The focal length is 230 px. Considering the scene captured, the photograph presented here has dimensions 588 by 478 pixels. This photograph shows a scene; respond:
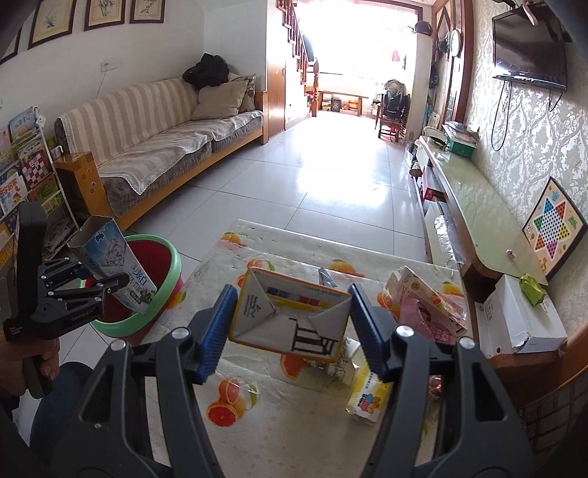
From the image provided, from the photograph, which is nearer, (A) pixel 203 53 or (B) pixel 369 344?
(B) pixel 369 344

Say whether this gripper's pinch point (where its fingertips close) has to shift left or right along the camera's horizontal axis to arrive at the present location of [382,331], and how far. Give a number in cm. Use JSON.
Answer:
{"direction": "right", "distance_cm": 3.3}

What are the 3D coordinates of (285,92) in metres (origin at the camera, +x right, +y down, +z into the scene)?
(-0.088, -1.725, 2.465)

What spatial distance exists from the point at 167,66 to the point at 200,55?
0.550 meters

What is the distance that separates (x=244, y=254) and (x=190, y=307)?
152mm

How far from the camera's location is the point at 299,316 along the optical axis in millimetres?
98

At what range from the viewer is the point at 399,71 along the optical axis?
291.9 centimetres

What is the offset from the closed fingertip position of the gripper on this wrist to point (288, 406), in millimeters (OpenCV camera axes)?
(-6, 188, 95)

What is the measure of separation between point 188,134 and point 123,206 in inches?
28.43

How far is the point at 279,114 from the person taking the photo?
2.490m

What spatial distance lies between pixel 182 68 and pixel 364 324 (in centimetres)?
262.3

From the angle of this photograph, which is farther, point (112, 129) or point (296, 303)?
point (112, 129)

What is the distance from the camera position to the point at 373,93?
3740mm

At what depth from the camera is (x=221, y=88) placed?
1.713m

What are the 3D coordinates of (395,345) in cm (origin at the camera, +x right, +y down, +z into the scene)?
(3.7, 4.1, 6.7)

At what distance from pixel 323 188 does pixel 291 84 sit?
1.940 metres

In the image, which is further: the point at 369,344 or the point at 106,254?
the point at 106,254

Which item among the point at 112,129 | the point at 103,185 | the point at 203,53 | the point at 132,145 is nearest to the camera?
the point at 103,185

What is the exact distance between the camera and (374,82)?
11.659ft

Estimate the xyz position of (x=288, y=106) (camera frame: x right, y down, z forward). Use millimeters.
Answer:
(-54, -1649, 2683)

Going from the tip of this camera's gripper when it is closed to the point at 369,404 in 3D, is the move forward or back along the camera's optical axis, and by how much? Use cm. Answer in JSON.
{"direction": "forward", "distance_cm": 5.6}

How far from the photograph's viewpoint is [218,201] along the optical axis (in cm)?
139.7

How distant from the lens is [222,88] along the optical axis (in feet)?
5.619

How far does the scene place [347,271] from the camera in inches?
16.17

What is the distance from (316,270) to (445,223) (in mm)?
759

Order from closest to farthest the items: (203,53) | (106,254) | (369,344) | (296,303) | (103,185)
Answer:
(369,344)
(296,303)
(106,254)
(103,185)
(203,53)

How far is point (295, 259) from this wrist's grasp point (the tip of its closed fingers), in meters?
0.304
